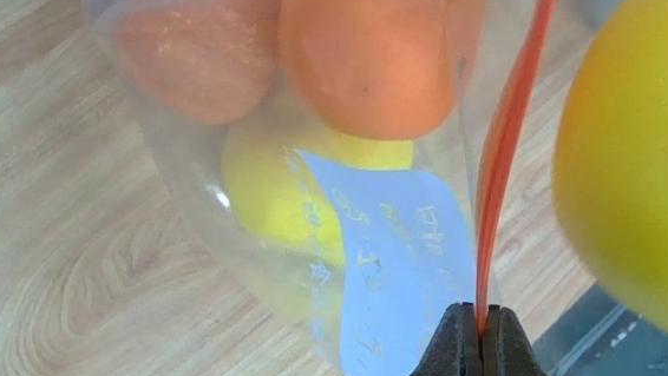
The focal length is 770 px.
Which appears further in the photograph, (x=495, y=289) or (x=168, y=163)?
(x=495, y=289)

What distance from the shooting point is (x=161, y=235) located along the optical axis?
338 mm

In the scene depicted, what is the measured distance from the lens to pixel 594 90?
10.9 centimetres

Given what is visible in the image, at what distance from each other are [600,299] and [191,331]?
228mm

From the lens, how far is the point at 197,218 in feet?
1.109

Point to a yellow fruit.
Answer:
[274, 188]

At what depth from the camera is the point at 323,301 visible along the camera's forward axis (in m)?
0.355

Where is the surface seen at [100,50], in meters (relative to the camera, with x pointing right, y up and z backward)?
(-0.086, 0.052, -0.317)

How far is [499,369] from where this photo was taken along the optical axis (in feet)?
0.342

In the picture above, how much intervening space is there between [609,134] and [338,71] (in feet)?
0.454

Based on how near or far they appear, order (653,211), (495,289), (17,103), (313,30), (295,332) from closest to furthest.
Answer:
1. (653,211)
2. (313,30)
3. (17,103)
4. (295,332)
5. (495,289)

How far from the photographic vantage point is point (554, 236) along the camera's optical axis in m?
0.405

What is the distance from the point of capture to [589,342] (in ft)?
1.411

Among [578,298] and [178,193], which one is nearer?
[178,193]

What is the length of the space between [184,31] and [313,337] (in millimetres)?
168

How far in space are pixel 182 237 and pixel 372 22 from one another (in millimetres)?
152

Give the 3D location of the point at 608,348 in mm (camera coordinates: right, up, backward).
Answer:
(163, -96, -432)

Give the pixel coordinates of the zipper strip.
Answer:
(522,96)

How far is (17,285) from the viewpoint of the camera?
324mm
